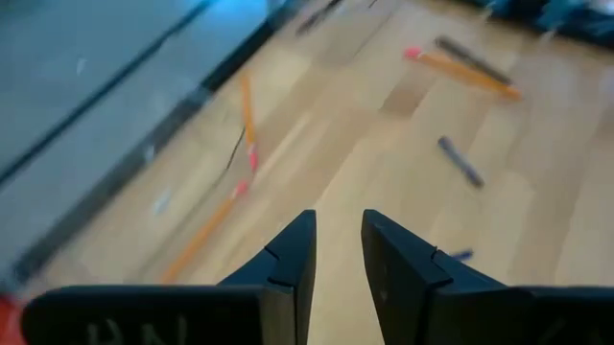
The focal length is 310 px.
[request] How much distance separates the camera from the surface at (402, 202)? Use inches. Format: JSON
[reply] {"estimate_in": 16.0}
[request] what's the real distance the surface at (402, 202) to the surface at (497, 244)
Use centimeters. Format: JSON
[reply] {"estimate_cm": 12.2}
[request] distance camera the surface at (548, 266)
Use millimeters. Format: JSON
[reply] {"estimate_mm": 362}
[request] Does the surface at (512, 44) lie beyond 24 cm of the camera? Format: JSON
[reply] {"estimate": true}
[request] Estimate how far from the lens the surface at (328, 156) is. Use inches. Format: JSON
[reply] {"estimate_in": 17.4}
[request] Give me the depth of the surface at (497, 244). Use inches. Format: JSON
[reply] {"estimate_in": 14.8}
